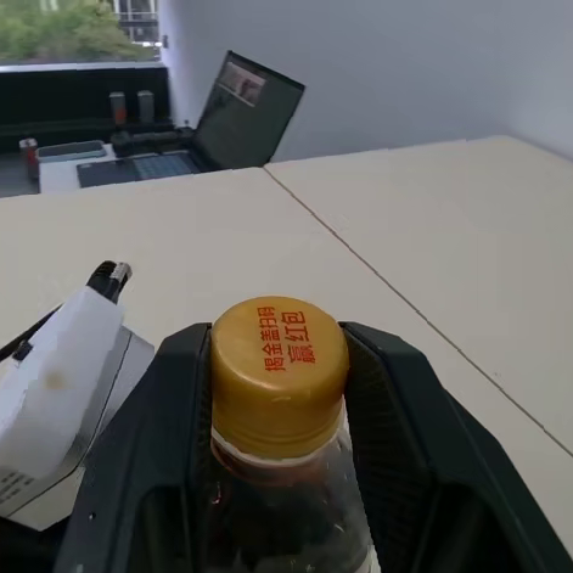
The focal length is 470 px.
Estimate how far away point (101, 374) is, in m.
0.114
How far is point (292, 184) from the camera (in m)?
0.555
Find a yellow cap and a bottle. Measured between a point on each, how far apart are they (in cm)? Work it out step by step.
Yellow cap: at (279, 353), depth ≈ 8.6 cm
Bottle: at (287, 522), depth ≈ 9.5 cm
Gap in the image plane ≈ 3.5 cm
Depth gap = 9.5 - 8.6 = 0.9 cm
Distance = √(gap in the image plane² + depth gap²) = √(3.5² + 0.9²) = 3.6 cm
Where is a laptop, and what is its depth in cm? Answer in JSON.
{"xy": [252, 102], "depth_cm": 84.1}
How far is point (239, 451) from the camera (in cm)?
9.0
